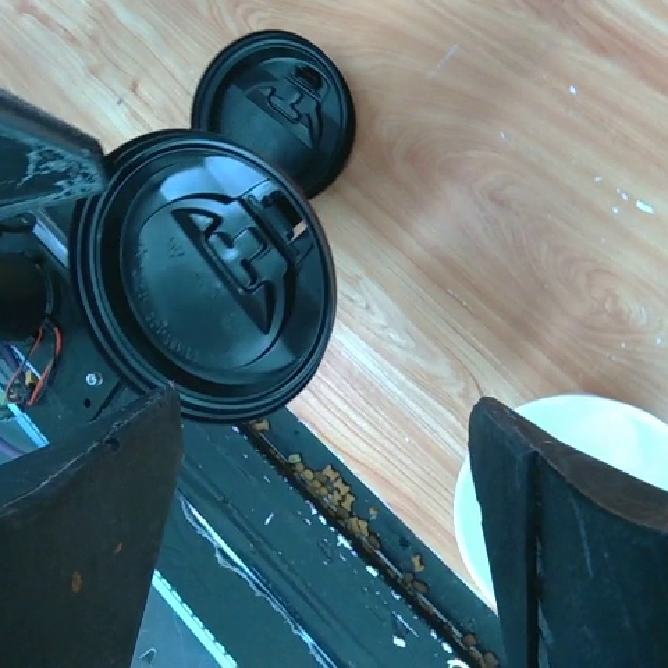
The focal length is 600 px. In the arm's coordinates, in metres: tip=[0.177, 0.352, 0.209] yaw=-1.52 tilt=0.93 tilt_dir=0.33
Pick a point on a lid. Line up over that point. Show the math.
Lid: pixel (273, 100)
Spot straight below the gripper: (463, 363)
Offset right in the image ≈ -0.099 m
Offset up in the image ≈ 0.148 m
Image right, in the arm's axes = (cos(yaw), sin(yaw)) = (cos(-1.52), sin(-1.52)) = (0.051, -0.999)
Image up, in the arm's axes = (-sin(yaw), cos(yaw)) = (0.999, 0.051)
Move = offset right × image right + offset up × image up = -0.099 × (0.051, -0.999) + 0.148 × (0.999, 0.051) = (0.143, 0.106) m
Target = tip + move = (0.177, 0.352) + (0.143, 0.106) = (0.320, 0.458) m
Length of the move = √(0.143² + 0.106²) = 0.178 m
Already lined up (within 0.02 m)? 0.178 ≥ 0.02, so no
